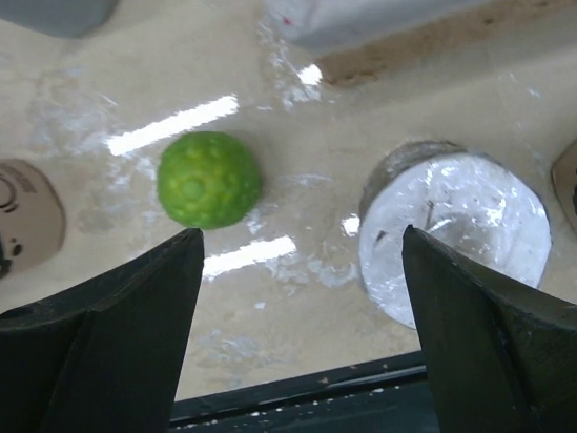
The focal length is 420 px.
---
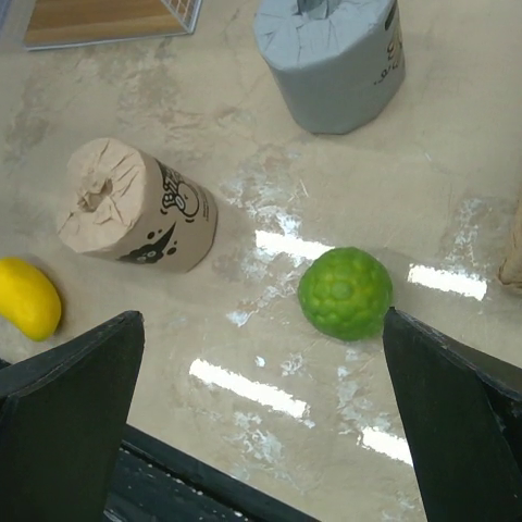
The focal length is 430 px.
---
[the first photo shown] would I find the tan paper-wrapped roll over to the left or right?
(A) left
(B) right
(A)
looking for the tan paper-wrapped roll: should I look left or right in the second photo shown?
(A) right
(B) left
(B)
